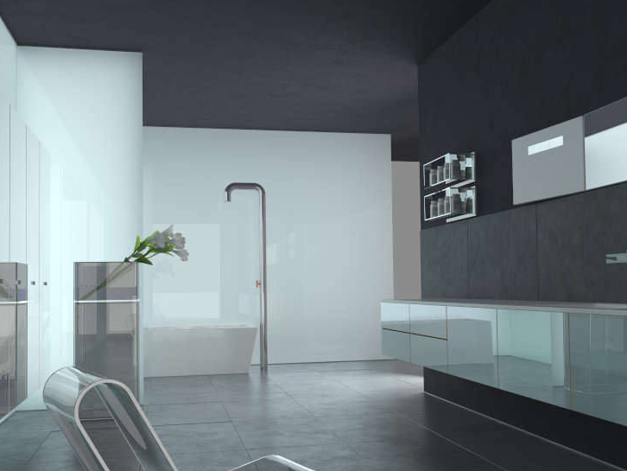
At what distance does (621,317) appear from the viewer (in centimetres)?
366

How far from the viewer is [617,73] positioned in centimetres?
498

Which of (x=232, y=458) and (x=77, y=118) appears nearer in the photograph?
(x=232, y=458)

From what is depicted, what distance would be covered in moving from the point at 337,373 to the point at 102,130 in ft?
15.5

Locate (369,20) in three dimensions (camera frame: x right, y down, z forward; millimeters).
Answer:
(540, -2076, 7435)

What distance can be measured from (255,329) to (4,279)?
5892mm

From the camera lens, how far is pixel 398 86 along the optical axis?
9897mm

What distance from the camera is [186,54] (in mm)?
8483

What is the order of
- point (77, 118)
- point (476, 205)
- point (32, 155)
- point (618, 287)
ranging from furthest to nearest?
point (77, 118) > point (476, 205) > point (32, 155) > point (618, 287)

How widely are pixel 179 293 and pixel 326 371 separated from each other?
2686mm

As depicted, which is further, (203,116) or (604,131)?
(203,116)

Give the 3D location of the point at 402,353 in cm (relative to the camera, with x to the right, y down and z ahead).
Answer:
(83, 109, 706)

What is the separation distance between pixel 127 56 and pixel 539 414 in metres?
5.56

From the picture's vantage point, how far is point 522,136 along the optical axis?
20.8 feet

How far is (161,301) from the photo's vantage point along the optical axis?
11968 millimetres

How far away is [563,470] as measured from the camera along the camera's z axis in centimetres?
490

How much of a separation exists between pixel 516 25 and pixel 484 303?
2.55 m

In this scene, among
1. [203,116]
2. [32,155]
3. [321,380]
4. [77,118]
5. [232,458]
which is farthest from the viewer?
[203,116]

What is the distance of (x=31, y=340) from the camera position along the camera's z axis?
6457mm

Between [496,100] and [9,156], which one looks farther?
[496,100]

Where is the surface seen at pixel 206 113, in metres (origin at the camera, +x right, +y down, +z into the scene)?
(-1.56, -1.78, 11.34)

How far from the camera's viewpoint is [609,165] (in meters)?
5.00

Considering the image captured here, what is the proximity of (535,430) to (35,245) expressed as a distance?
449 centimetres
